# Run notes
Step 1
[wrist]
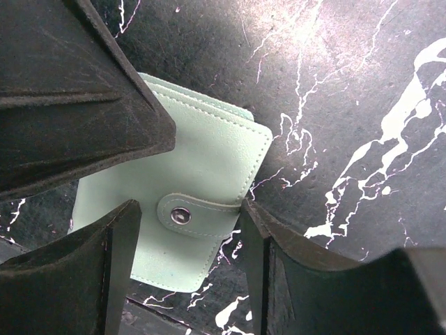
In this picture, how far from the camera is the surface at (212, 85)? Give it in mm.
142 millimetres
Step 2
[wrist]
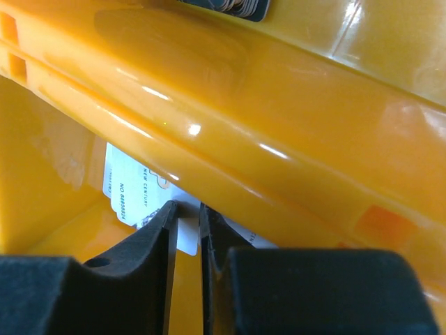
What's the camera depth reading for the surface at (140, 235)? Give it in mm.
94 millimetres
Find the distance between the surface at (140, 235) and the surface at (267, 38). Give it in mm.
84 millimetres
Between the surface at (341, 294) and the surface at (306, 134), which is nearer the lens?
The surface at (341, 294)
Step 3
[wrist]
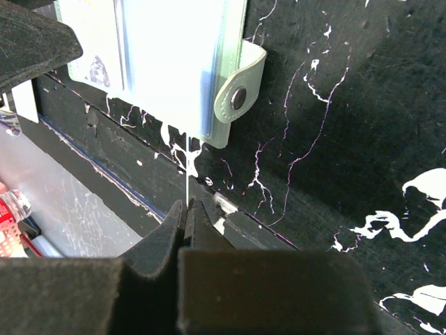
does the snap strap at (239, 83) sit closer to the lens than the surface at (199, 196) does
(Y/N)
Y
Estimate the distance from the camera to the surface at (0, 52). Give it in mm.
106 millimetres
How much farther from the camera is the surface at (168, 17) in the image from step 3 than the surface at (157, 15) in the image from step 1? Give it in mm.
29 millimetres
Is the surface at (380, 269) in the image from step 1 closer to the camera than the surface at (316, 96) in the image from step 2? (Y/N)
Y
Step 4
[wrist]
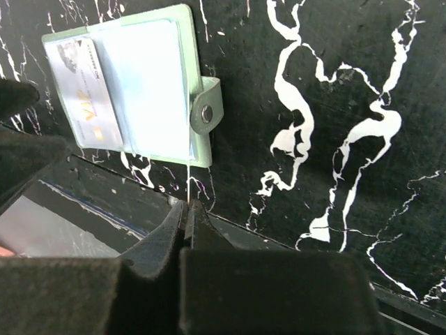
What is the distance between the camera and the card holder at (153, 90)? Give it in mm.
205 millimetres
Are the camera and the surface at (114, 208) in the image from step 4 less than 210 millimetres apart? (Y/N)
N
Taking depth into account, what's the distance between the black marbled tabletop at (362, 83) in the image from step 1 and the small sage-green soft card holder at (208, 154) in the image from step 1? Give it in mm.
77 millimetres
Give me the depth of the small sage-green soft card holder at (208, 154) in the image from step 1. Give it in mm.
141 millimetres
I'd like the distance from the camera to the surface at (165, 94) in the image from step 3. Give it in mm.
187 millimetres
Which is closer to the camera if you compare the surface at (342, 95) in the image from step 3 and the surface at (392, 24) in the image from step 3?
The surface at (392, 24) in the image from step 3
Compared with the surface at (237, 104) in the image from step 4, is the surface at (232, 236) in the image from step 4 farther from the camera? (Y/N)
Y
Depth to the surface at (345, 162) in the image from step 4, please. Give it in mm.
168 millimetres
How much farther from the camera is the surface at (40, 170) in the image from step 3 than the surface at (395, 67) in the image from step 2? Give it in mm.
331 millimetres
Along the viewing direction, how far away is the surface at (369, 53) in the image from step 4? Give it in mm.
140 millimetres
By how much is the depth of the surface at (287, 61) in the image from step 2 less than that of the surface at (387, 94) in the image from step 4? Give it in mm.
42 millimetres
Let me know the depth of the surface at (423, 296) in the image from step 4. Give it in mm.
179 millimetres
